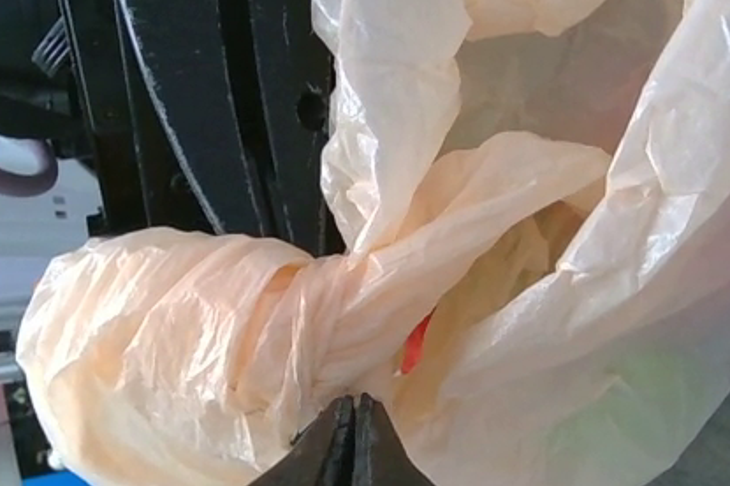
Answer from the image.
Input: Please say whether the red fleck at x=416, y=346 lies to the right of the robot's hand. True or false?
Output: True.
Input: The knot at x=331, y=307 closer than 3.4 centimetres to the fingertips? True or false?
Output: True.
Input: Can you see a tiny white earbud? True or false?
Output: False.
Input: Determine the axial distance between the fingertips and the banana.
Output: Banana not found.
